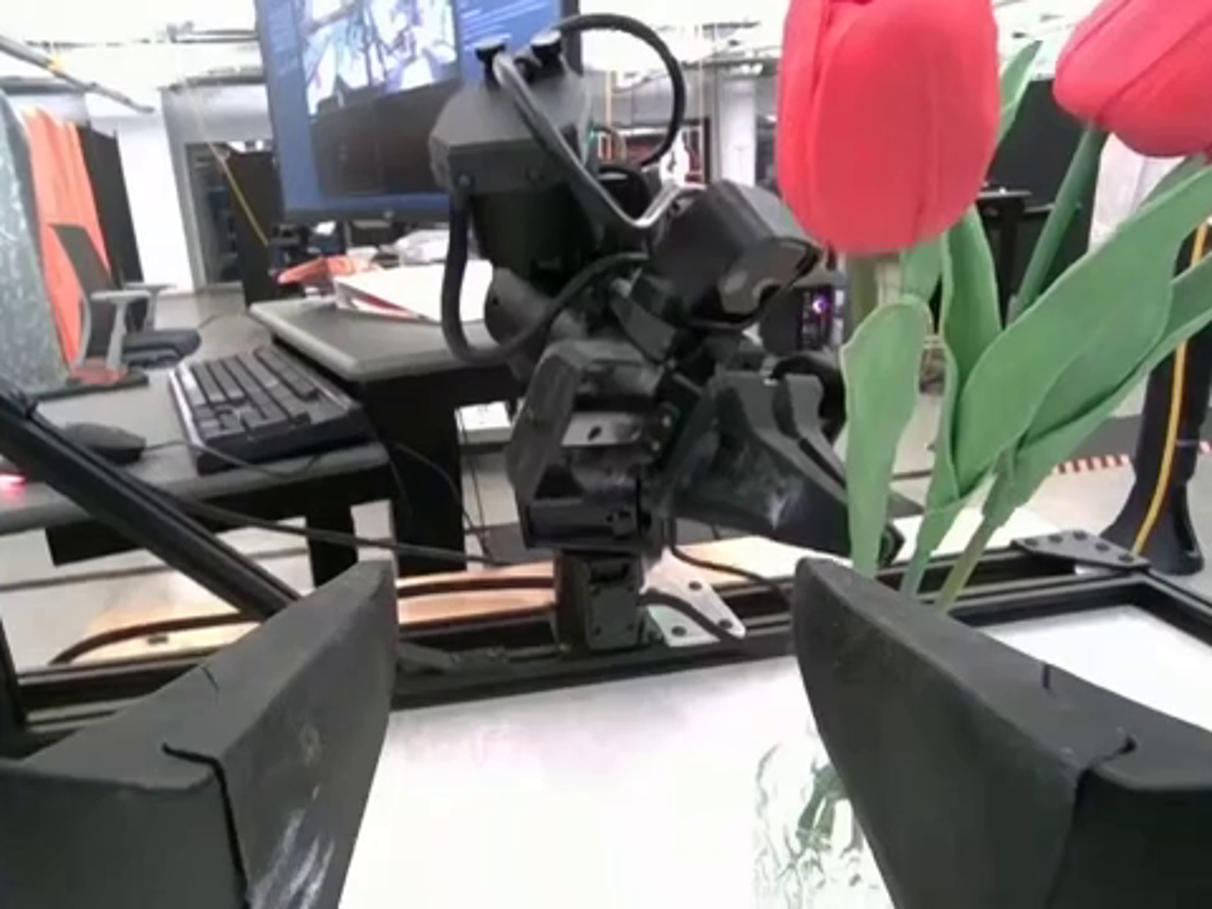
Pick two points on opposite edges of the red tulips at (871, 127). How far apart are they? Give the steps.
Actual size ≈ 3.1 cm
Edge pixels: (781, 127), (998, 127)
Size in pixels = 998 - 781 = 217 px
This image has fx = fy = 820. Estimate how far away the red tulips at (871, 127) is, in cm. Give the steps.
Distance from the camera = focal length * actual size / size in pixels = 820 * 3.1 / 217 = 11.7 cm
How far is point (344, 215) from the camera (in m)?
1.092
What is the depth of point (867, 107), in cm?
11.6
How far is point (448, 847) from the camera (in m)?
0.385
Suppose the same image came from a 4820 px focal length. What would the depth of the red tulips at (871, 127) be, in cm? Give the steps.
Distance from the camera = focal length * actual size / size in pixels = 4820 * 3.1 / 217 = 68.9 cm
